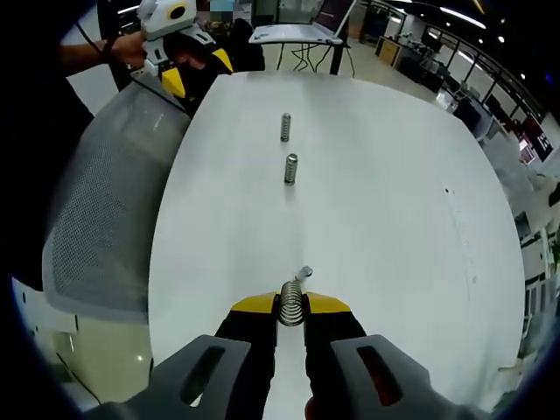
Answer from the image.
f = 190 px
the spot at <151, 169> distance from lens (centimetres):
28
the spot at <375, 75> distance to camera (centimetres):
242
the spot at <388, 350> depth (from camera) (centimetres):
5
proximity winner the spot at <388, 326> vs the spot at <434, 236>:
spot at <388, 326>
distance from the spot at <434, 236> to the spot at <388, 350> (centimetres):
32
